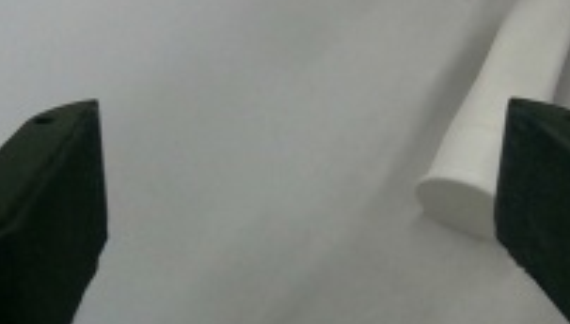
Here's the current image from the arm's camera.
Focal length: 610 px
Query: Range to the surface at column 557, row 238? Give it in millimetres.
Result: The depth is 91 millimetres.
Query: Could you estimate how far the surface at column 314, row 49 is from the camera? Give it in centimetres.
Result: 20.6 centimetres or so.
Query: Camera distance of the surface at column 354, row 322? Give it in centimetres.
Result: Roughly 16.7 centimetres.
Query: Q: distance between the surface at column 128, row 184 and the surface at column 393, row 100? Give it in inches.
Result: About 3.4 inches.
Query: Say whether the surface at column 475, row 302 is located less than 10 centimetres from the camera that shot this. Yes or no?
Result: No
